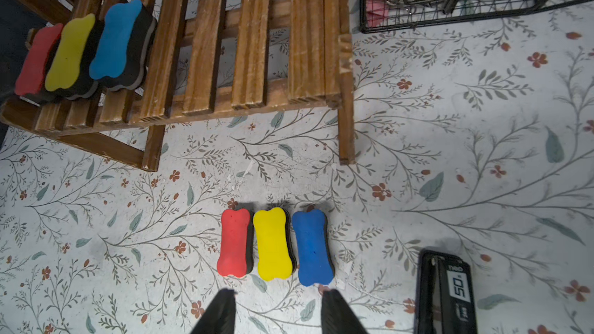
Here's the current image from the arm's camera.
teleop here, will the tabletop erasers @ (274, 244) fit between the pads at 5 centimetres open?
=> Yep
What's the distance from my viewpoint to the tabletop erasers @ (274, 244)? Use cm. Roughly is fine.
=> 26 centimetres
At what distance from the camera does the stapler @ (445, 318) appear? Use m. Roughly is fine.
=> 0.18 metres
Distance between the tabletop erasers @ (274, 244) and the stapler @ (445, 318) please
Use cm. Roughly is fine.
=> 16 centimetres
